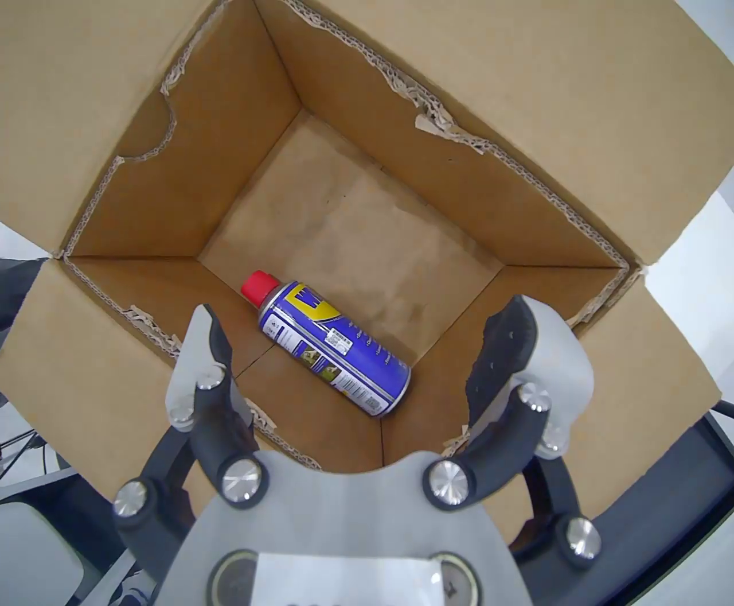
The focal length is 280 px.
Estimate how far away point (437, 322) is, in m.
0.318
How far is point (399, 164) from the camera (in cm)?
26.8
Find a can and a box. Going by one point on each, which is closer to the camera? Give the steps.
Can: at (334, 344), depth ≈ 26.5 cm
Box: at (488, 144), depth ≈ 15.2 cm
Depths: 15.2 < 26.5
Answer: box
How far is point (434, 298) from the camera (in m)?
0.315
